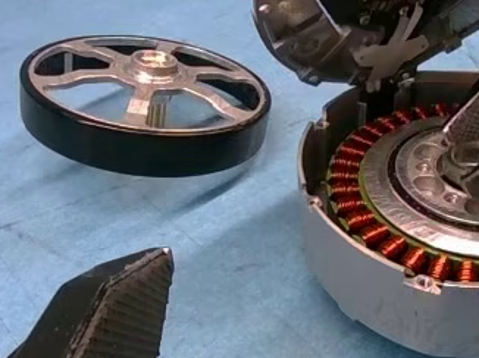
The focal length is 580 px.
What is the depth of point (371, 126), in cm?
16.6
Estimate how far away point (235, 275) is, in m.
0.16
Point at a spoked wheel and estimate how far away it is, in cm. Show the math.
Position in the image: (141, 129)
Edge pixels: (21, 100), (267, 112)
Apparent size = sqrt((267 - 21)**2 + (112 - 100)**2) = 246 px
Actual size ~ 7.5 cm
Distance = focal length * actual size / apparent size = 580 * 7.5 / 246 = 17.7 cm
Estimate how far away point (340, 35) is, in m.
0.15
